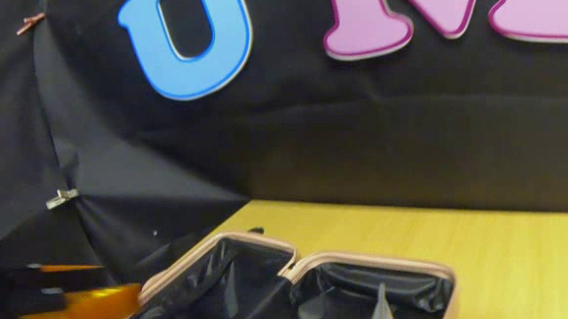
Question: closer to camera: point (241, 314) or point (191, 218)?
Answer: point (241, 314)

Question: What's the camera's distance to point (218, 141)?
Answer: 65.1 centimeters

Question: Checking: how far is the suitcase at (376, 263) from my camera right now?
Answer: 35.3 centimeters

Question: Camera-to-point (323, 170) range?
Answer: 57.4 centimeters

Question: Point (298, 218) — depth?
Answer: 66.3 centimeters

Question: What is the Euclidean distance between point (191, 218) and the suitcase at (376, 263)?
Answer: 58.5 centimeters

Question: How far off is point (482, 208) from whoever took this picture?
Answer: 44.6 centimeters

